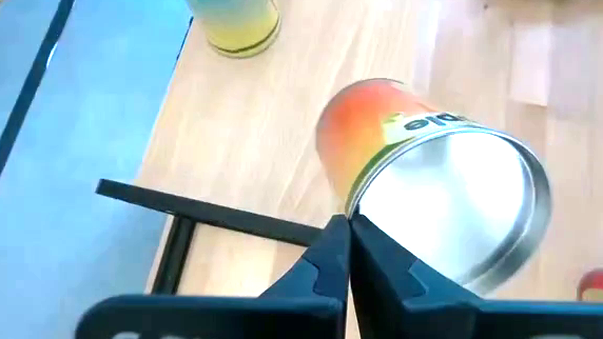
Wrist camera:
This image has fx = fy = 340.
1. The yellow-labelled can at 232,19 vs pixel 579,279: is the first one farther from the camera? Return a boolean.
false
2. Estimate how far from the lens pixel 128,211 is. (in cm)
130.4 centimeters
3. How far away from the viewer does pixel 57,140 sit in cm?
141.3 centimeters
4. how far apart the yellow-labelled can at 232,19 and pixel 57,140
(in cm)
150.2 centimeters
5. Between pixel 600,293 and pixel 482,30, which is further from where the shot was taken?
pixel 482,30
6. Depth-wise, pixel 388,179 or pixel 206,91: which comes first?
pixel 388,179
